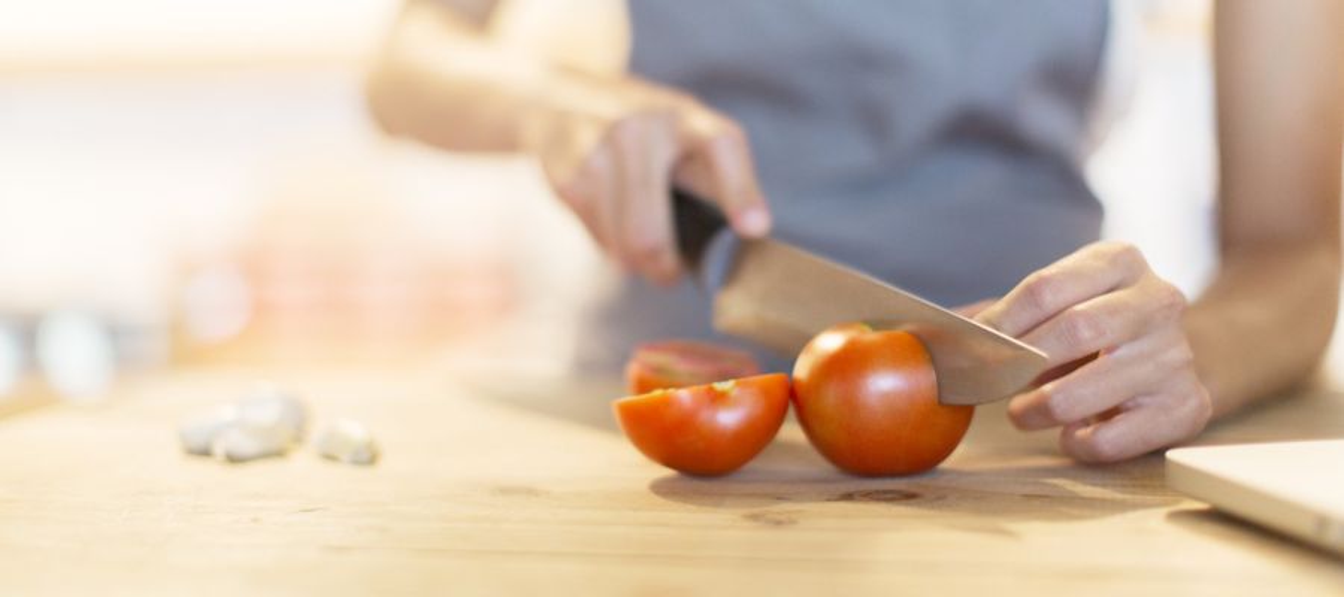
1. depth from camera for the knife
Answer in a sentence.
The camera is 86.7 centimeters from the knife.
2. The spot at (1293,21) or the spot at (802,173): which one is farther away from the camera? Answer in a sentence.
The spot at (802,173) is more distant.
3. Is the spot at (941,433) nearer the camera than the spot at (1293,197) is?
Yes
4. Estimate the real-world distance between the knife located at (837,296) and the spot at (1293,21). Tell me briefly.
32.2 centimeters
5. Any idea how far the spot at (802,173) is from the spot at (941,433)? Tell me briefly.
39.6 centimeters
